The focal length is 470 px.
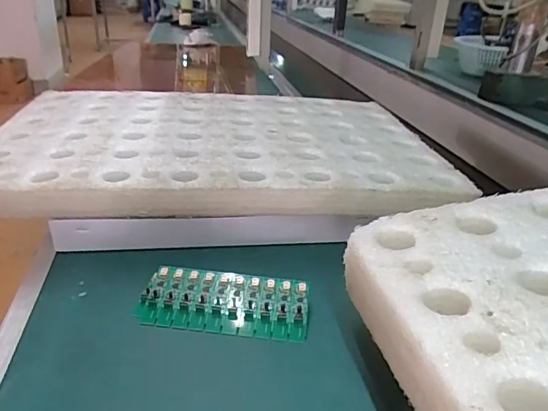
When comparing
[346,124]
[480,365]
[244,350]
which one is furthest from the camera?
[346,124]

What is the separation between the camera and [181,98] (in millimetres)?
718

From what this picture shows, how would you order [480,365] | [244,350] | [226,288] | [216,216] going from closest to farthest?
[480,365] < [244,350] < [226,288] < [216,216]

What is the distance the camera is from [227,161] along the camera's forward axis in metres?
0.510

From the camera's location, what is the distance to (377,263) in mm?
305

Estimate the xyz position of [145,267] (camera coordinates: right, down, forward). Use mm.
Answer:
(-126, 61, 454)

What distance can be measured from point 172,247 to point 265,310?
0.141 metres

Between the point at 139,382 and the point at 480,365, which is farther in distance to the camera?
the point at 139,382

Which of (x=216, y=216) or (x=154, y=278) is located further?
(x=216, y=216)

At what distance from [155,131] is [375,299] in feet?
1.280

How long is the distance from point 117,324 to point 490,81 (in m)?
0.998

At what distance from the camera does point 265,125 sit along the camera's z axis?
629 millimetres

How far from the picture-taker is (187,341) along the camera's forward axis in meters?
0.376

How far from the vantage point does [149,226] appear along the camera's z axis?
1.524 ft

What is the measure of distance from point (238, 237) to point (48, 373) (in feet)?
0.713

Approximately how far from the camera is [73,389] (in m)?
0.327

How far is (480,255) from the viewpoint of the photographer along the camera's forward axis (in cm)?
29.9

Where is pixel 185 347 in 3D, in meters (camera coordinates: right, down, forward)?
(-0.071, 0.114, 0.370)

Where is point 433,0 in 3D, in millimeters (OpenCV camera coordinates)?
(395, -508, 1166)

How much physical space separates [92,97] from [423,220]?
57.2 centimetres

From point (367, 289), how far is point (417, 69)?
116.3 cm

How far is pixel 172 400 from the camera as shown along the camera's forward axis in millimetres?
319

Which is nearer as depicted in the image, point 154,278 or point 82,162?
point 154,278
